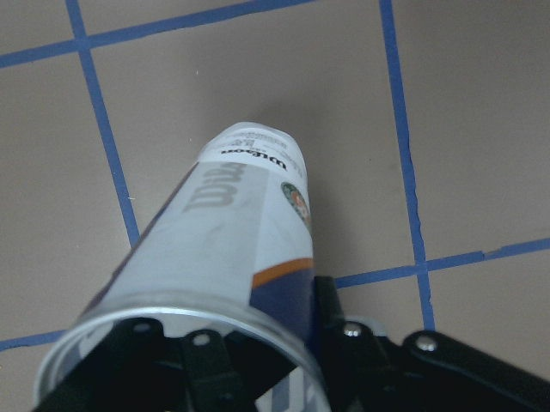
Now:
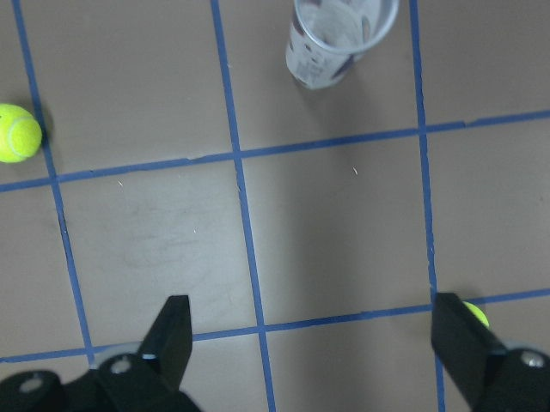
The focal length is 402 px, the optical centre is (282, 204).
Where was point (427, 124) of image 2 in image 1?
[428, 259]
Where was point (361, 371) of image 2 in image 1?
out of view
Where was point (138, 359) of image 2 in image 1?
on the gripper
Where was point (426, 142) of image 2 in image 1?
[428, 284]
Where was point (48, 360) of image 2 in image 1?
out of view
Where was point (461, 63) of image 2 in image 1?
[474, 171]
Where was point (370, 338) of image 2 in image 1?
out of view
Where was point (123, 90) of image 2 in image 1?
out of view
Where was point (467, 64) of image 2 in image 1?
[484, 172]
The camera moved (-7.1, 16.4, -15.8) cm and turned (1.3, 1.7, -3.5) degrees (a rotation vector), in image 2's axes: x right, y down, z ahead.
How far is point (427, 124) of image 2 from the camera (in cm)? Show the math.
Match in image 1: (428, 259)
Lens distortion: small
With the camera's turn undone = (428, 259) rotated by (-1.3, -1.7, 3.5) degrees = (411, 276)
Parallax in y = 276 - 124 = 152 px
Pixels from centre = 276 - 204 = 72 px
Depth = (focal length × move down - pixels from centre × move ahead) / parallax = (402 × 16.4 - 72 × (-15.8)) / 152 = (6592.8 - (-1137.6)) / 152 = 7730.4 / 152 = 50.9 cm
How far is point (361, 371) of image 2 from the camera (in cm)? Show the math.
Match in image 1: out of view, so can't triangulate
Depth ≈ 55.9 cm
